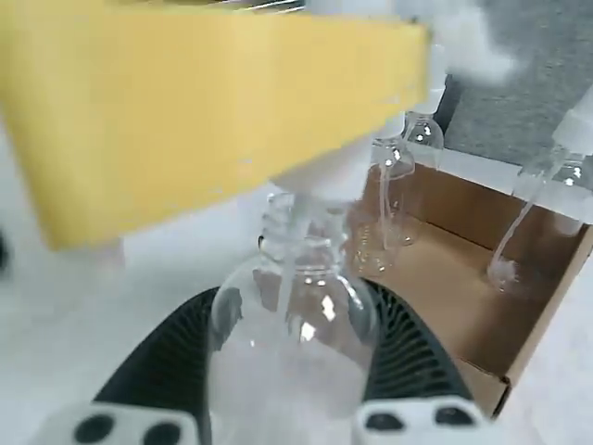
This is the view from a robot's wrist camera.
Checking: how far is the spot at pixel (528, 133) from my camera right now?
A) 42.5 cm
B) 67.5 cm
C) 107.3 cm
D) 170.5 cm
A) 42.5 cm

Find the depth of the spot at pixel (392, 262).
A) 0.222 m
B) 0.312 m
B) 0.312 m

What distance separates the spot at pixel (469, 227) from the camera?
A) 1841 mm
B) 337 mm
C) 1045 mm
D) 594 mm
B) 337 mm

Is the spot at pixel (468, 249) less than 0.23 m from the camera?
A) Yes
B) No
B) No

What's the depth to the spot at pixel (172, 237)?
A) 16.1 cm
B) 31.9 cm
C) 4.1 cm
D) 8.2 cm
B) 31.9 cm

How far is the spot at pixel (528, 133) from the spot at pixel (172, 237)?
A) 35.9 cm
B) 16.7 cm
A) 35.9 cm

